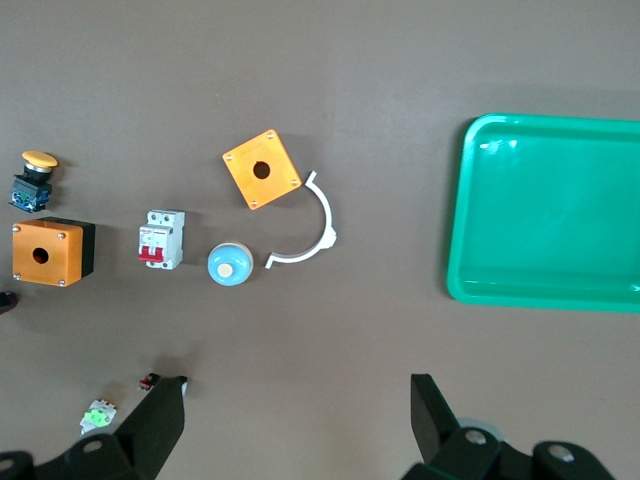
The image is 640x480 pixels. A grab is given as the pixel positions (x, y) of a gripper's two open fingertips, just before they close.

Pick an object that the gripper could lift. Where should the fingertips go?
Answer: [[209, 243], [254, 279]]

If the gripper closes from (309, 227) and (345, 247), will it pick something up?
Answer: Yes

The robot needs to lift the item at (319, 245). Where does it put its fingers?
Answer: [[315, 232], [339, 244]]

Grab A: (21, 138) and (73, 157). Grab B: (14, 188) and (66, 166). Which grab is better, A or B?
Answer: B

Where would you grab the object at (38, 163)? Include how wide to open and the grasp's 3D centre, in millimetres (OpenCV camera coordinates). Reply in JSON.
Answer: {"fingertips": [[20, 173], [58, 189]], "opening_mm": 55, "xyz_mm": [-397, -84, 538]}

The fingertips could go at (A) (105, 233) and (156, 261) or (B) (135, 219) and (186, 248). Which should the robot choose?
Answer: B

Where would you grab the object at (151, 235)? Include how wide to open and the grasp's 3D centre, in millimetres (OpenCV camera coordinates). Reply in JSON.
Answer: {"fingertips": [[131, 239], [188, 250]], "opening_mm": 78, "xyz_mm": [-219, 5, 521]}

